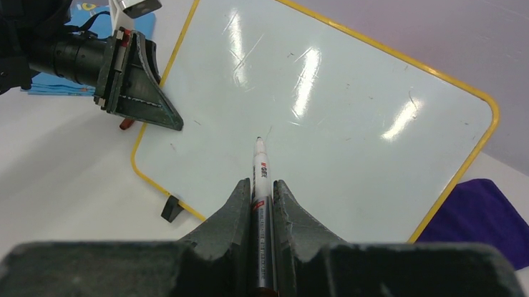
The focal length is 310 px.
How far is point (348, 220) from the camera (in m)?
0.334
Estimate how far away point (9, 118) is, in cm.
47.5
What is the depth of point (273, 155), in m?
0.353
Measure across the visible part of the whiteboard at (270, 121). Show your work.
Real size: about 34.4 cm
Edge pixels: (165, 72), (441, 201)
Size in the image = sqrt((441 - 165)^2 + (201 - 72)^2) = 305 px
